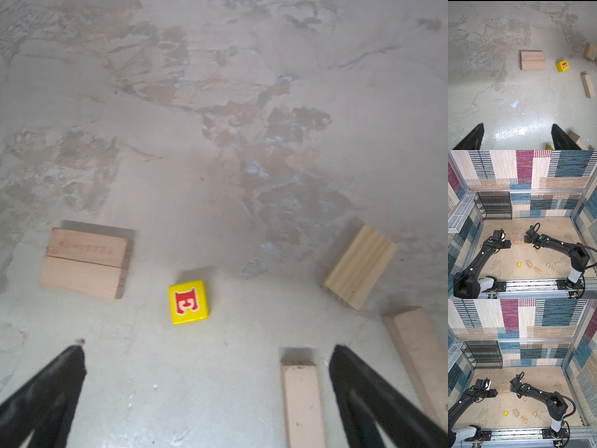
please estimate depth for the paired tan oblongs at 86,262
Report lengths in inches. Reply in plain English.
From where the picture was taken, the paired tan oblongs at 86,262 is about 8.9 in away.
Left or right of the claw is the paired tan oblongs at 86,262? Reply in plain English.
Relative to my fingers, the paired tan oblongs at 86,262 is on my left.
